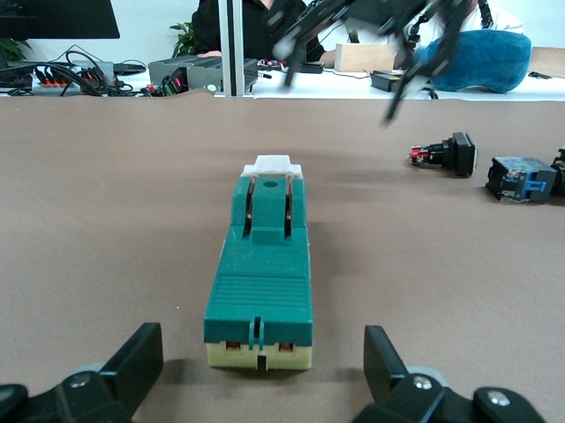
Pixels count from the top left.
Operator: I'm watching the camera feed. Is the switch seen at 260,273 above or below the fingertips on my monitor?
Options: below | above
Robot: above
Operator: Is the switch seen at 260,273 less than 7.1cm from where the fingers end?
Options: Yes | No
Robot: Yes
